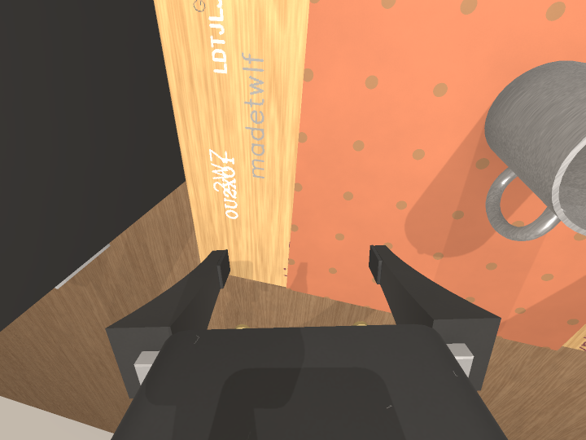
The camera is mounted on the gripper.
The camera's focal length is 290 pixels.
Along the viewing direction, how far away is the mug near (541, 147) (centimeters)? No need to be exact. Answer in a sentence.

The distance between the lens and the mug near (541, 147) is 16cm.

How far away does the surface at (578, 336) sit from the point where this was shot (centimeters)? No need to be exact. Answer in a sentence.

Looking through the camera, the surface at (578, 336) is about 34cm away.

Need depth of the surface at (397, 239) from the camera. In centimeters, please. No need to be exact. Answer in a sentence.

In camera coordinates, the surface at (397, 239) has a depth of 32cm.

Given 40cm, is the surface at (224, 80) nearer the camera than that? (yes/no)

Yes

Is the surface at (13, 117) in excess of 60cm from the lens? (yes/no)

No

